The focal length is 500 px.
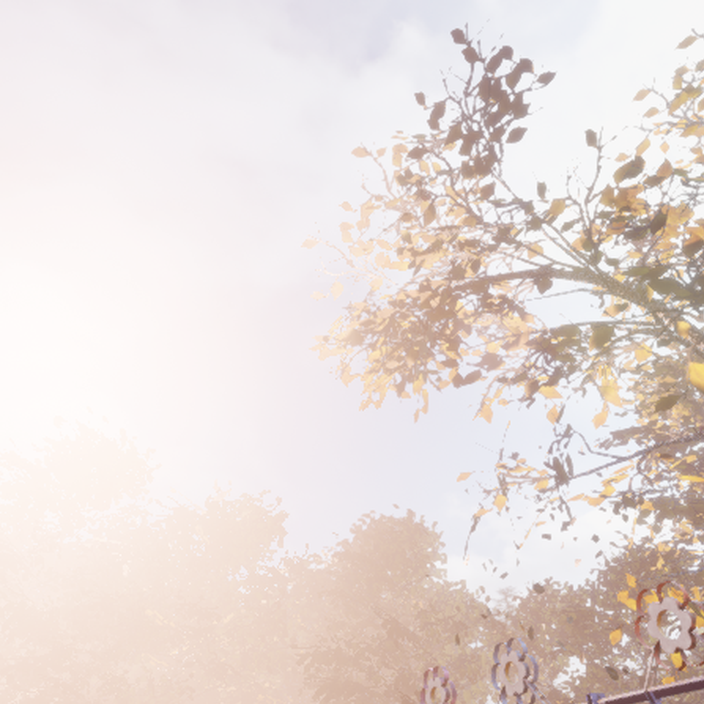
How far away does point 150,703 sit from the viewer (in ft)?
168

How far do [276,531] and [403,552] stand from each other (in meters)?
25.8

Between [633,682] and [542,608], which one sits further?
[542,608]

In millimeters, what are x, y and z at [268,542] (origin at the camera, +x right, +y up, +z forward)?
(-10785, -25601, 69981)

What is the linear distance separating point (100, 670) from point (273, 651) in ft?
58.0

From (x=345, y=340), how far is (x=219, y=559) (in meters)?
52.0

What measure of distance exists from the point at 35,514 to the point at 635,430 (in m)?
66.5

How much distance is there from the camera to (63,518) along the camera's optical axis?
62.9m

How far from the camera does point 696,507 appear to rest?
104 ft

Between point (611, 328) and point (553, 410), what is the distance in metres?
8.82

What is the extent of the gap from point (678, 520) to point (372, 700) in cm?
3063

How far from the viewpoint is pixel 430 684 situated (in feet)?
37.2

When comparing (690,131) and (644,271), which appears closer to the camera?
(644,271)

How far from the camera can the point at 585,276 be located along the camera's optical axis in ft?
63.8

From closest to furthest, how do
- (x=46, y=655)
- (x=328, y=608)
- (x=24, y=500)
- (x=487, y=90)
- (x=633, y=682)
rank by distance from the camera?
(x=487, y=90) < (x=633, y=682) < (x=46, y=655) < (x=24, y=500) < (x=328, y=608)

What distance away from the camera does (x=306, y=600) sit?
224ft

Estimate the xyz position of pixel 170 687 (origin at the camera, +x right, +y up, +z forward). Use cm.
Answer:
(-1697, -3209, 5098)

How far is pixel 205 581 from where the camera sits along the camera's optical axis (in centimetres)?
6718

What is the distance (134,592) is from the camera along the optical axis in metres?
57.9

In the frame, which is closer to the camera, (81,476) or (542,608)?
(542,608)

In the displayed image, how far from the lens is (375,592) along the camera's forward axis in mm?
51677

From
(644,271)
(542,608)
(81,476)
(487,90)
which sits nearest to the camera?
(644,271)

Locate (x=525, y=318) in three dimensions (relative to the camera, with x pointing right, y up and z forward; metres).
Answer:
(6.95, 1.33, 19.36)
